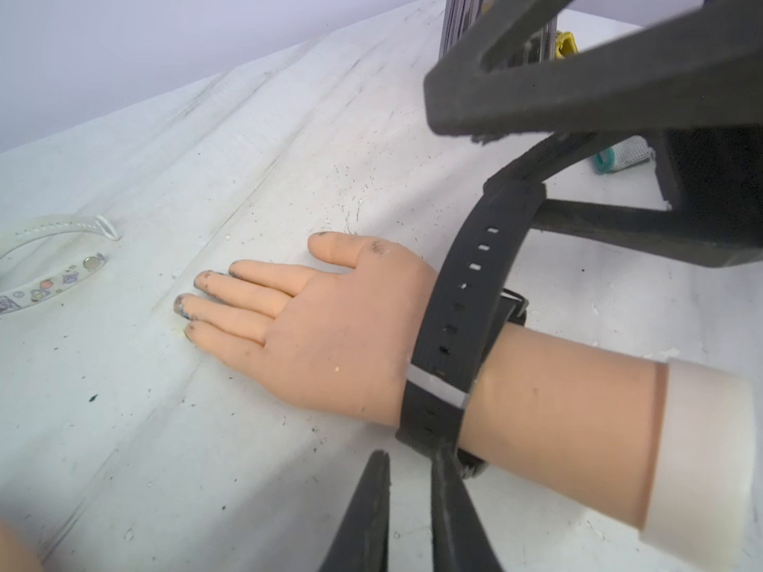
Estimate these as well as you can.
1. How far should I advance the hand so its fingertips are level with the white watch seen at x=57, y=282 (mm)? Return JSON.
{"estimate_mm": 136}
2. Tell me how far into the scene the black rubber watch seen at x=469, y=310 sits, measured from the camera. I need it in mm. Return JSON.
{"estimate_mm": 111}
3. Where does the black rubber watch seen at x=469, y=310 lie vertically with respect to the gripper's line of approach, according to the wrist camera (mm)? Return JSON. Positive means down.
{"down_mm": -28}
